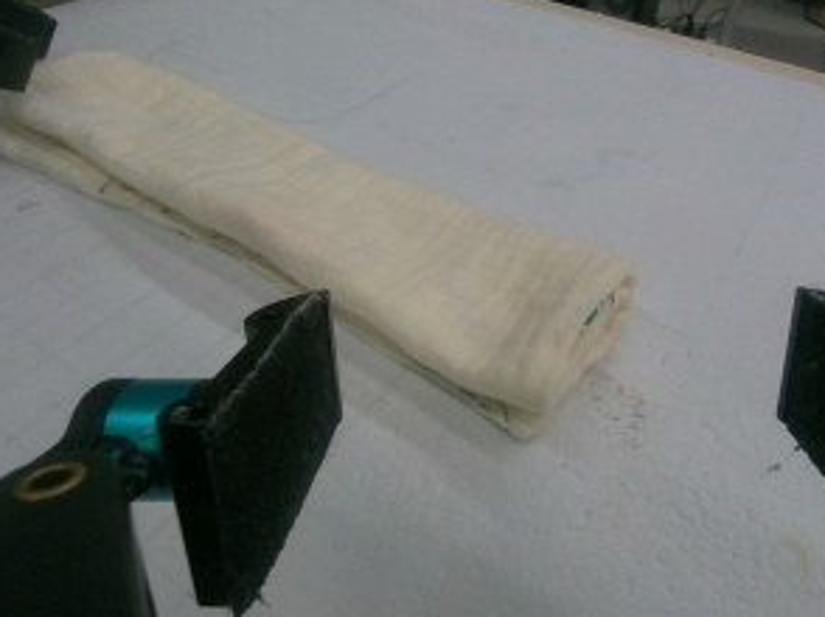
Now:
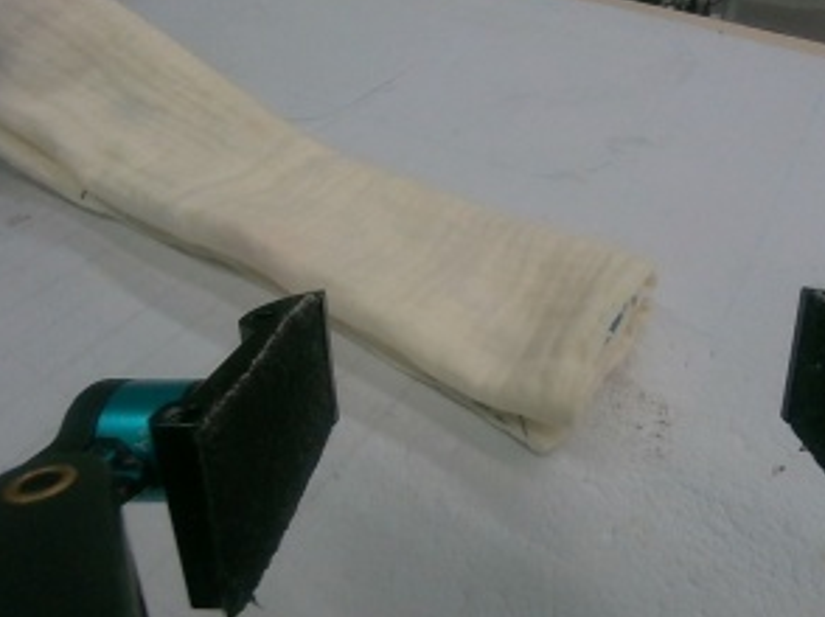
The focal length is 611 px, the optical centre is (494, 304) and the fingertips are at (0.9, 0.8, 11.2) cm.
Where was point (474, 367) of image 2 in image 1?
[456, 351]
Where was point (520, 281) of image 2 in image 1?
[506, 277]
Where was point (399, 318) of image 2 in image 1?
[389, 303]
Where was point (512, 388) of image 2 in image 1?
[490, 371]
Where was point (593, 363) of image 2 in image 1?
[568, 352]
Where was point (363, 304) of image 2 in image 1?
[356, 287]
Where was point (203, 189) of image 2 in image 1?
[215, 174]
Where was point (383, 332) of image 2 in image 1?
[373, 316]
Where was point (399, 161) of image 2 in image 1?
[397, 164]
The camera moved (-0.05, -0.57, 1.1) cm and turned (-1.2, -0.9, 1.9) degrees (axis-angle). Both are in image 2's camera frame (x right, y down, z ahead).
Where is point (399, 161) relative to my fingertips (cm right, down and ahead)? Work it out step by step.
Match in image 1: (397, 164)
Lens distortion: small
With the camera's turn undone = (397, 164) rotated by (1.2, 0.9, -1.9) degrees = (402, 154)
Shift in y = 154 − 161 = -7 px, too small to triangulate
Estimated depth ≈ 27.2 cm
Right of the camera = (x − centre x) × depth / focal length = (399 − 494) × 27.2 / 611 = -4.2 cm
Down from the camera = (y − centre y) × depth / focal length = (161 − 304) × 27.2 / 611 = -6.4 cm
From the fingertips = (right, down, depth) − fingertips = (-4.2, -6.4, 27.2) − (0.9, 0.8, 11.2) = (-5.1, -7.2, 16.0) cm
Between the fingers? no
